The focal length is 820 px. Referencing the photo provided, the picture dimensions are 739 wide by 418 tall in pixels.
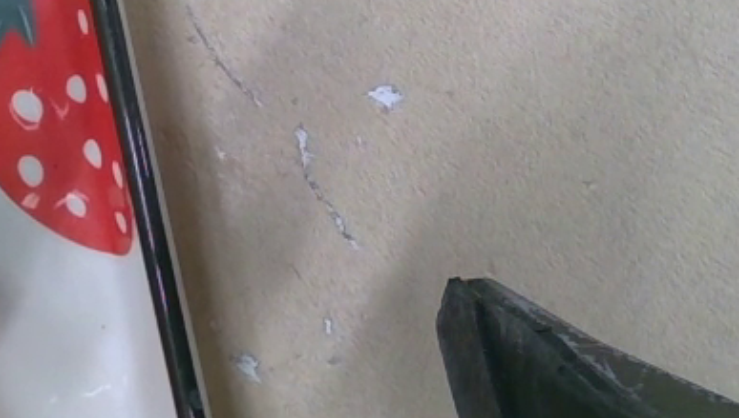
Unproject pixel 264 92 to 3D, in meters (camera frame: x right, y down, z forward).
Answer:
(-0.025, -0.027, 0.187)

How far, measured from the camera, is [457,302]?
17.1 cm

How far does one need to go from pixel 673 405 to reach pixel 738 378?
0.088 meters

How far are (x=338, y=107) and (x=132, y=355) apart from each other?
0.078m

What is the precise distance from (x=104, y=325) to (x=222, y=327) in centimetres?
3.0

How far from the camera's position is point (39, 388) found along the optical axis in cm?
20.3

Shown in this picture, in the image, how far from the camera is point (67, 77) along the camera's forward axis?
0.634 feet

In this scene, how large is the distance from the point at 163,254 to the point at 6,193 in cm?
5.5

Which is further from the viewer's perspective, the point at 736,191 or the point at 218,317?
the point at 218,317

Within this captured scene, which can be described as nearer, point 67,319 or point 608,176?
point 608,176

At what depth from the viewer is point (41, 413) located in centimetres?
20.4

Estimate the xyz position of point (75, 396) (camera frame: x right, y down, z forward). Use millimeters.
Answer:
(-74, 47, 201)

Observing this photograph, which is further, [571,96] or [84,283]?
[84,283]

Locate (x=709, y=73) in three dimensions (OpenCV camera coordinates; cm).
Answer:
(6.5, -2.7, 16.8)

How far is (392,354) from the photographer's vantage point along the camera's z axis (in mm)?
186

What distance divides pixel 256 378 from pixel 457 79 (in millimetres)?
83

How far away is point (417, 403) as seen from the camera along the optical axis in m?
0.186

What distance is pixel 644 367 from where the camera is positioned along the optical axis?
107mm

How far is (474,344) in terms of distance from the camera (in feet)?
0.468

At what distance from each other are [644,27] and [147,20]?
0.110 metres

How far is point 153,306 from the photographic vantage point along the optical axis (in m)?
0.179
